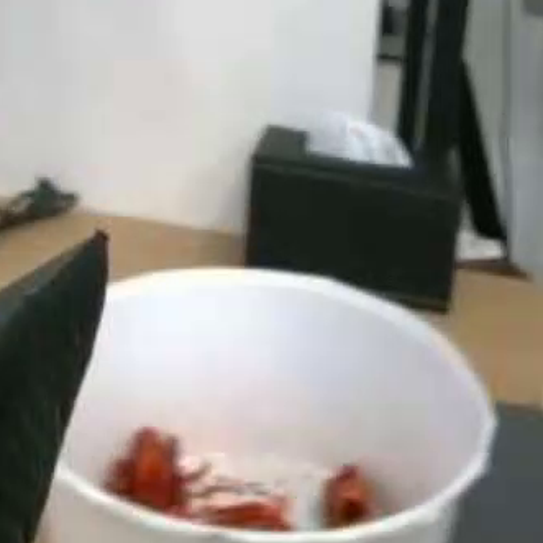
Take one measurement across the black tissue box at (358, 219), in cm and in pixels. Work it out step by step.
Physical size: about 19.3 cm
Endpoints: (250, 192), (454, 243)
Size in pixels = sqrt((454 - 250)^2 + (243 - 192)^2) = 210 px
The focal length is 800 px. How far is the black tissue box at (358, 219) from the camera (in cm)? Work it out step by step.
Distance from the camera = focal length * physical size / size in pixels = 800 * 19.3 / 210 = 73.5 cm
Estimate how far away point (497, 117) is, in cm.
301.2
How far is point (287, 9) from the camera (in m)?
0.821
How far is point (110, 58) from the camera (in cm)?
83.8
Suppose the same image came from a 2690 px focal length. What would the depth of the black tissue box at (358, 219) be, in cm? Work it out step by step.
Distance from the camera = focal length * physical size / size in pixels = 2690 * 19.3 / 210 = 247.2 cm
